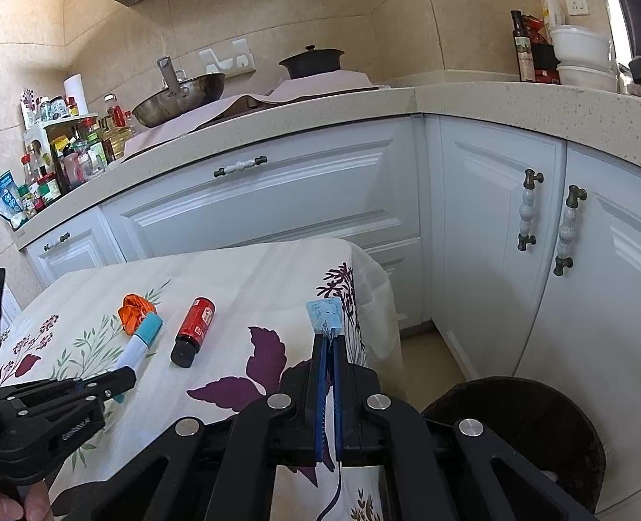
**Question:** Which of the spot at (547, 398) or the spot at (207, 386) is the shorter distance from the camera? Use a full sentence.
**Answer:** Of the two, the spot at (547, 398) and the spot at (207, 386), the one nearest the camera is the spot at (207, 386).

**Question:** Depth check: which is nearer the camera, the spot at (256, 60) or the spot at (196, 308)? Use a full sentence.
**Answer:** Out of the spot at (256, 60) and the spot at (196, 308), closest to the camera is the spot at (196, 308).

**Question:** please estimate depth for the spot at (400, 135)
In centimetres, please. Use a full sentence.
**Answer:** The photo places the spot at (400, 135) at a depth of 60.0 cm.

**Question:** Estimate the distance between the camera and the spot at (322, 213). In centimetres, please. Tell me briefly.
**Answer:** The depth of the spot at (322, 213) is 67.6 cm.

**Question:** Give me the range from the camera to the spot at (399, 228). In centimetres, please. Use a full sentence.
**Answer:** The range from the camera to the spot at (399, 228) is 72.0 cm.

